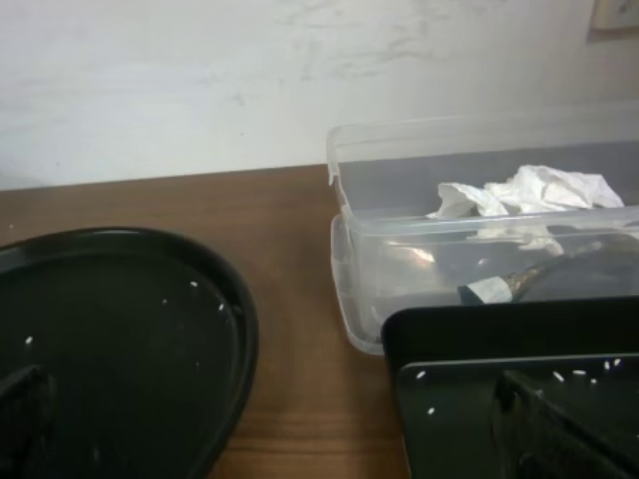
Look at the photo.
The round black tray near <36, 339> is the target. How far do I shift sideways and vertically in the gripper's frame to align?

190 mm left and 166 mm down

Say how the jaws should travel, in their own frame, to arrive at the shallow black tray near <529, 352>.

168 mm right, 129 mm down and 165 mm forward

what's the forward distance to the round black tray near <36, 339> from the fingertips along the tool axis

approximately 221 mm

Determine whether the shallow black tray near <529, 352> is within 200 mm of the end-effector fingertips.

no

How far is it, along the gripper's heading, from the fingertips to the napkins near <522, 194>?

approximately 306 mm

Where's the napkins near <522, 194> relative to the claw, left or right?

right

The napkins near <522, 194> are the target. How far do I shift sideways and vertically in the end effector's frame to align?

220 mm right and 72 mm down

